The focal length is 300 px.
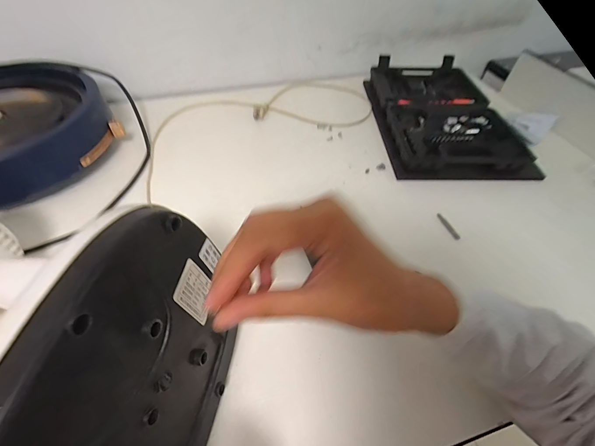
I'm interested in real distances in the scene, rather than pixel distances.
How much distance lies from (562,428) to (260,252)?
27.7 cm

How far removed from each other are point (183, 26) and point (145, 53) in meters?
0.10

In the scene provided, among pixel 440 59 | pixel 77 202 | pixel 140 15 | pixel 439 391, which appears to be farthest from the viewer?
pixel 440 59

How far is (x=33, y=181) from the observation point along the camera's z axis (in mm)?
434

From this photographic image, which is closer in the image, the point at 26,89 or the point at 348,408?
the point at 348,408

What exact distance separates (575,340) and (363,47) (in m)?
0.66

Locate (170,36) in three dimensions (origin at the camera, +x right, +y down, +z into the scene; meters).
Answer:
(-0.253, -0.372, 0.601)

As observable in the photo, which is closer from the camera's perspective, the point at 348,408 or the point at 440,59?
the point at 348,408

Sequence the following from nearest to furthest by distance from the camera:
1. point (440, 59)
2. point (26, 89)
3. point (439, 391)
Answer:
1. point (439, 391)
2. point (26, 89)
3. point (440, 59)

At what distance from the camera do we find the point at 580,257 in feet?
1.77

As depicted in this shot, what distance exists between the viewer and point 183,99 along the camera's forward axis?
0.64m

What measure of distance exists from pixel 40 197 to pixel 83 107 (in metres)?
0.15

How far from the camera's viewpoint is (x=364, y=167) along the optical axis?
517mm

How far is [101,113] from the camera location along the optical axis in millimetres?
483

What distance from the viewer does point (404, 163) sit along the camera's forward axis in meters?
0.50

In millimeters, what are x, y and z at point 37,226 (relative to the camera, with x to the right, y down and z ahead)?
(-361, 5, 421)

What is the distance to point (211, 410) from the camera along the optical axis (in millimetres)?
266

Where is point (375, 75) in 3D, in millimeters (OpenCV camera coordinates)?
(175, -331, 677)

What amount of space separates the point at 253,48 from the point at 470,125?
1.514 feet

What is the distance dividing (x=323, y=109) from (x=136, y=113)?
0.36 metres

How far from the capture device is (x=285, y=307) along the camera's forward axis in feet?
0.51

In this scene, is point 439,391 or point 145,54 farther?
point 145,54

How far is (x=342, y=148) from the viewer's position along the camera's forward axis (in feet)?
1.81
